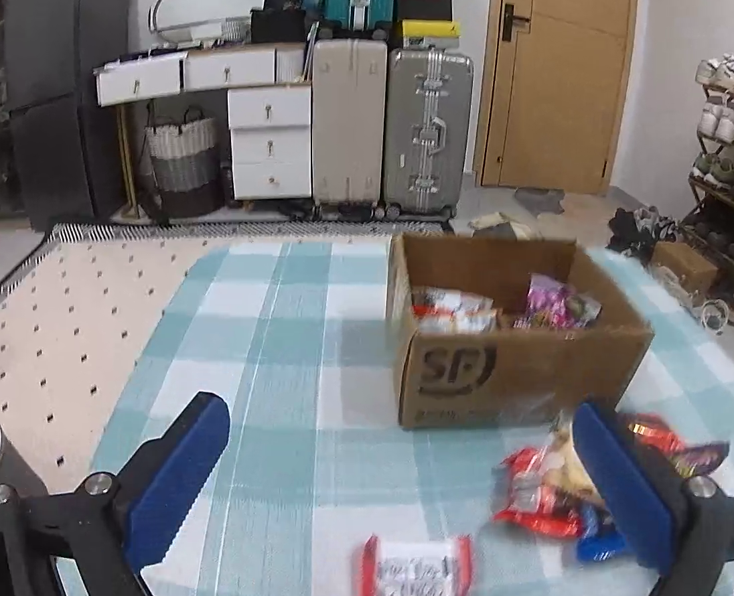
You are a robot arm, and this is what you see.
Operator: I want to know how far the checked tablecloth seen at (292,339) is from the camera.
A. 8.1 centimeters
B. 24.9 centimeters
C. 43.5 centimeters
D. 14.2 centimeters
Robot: C.
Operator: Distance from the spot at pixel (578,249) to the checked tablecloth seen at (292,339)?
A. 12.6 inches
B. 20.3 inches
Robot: A.
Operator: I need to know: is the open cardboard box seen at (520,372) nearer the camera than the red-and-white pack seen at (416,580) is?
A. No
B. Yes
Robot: A.
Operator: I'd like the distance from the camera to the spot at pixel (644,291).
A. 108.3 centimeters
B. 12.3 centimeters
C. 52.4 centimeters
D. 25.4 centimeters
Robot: C.
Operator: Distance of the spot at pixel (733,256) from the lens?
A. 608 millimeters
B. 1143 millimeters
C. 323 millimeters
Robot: B.
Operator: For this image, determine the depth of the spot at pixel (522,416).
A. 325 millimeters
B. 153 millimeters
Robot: A.
